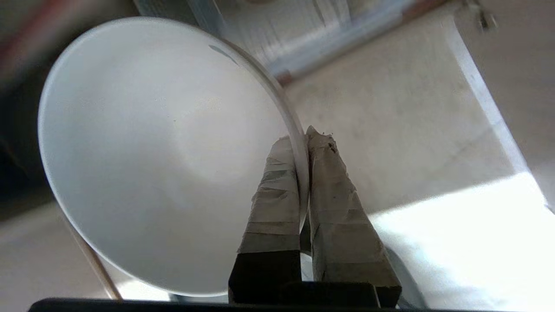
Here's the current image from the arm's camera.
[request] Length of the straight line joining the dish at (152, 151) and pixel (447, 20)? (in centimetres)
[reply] 60.7 centimetres
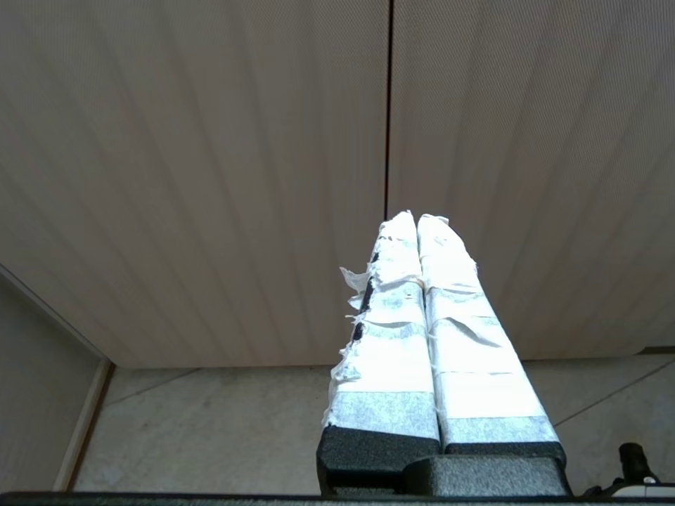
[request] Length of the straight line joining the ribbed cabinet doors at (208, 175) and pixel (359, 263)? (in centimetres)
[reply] 18.7 centimetres
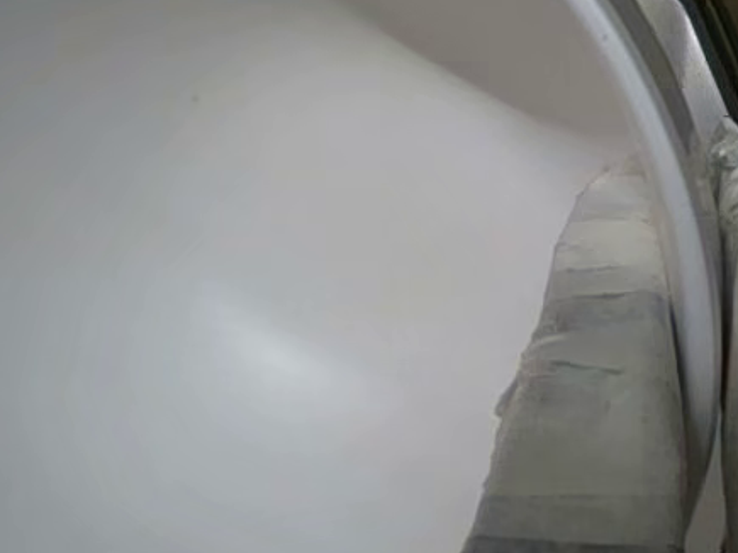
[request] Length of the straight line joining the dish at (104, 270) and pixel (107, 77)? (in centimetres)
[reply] 3.0 centimetres
